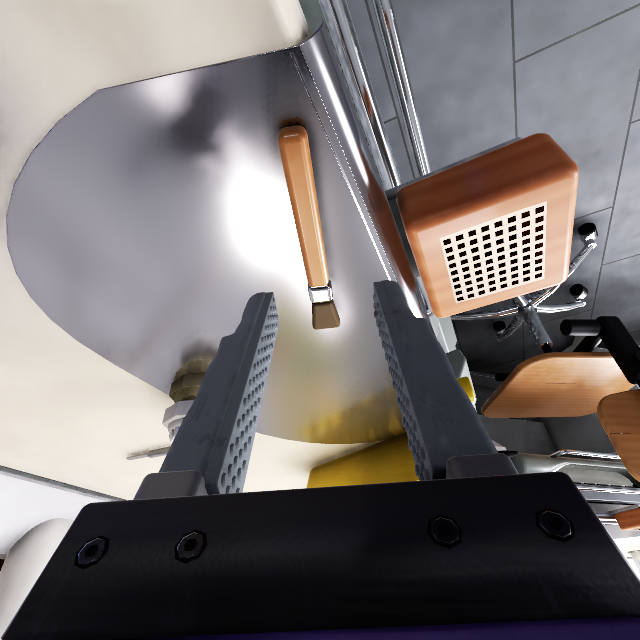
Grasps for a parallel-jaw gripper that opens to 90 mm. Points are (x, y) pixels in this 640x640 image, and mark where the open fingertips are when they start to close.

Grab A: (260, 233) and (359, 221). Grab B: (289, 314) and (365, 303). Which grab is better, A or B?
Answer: A

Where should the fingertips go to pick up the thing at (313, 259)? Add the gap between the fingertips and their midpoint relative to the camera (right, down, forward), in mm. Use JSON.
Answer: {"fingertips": [[284, 250], [343, 243]], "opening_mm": 36, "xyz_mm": [-4, -45, 227]}

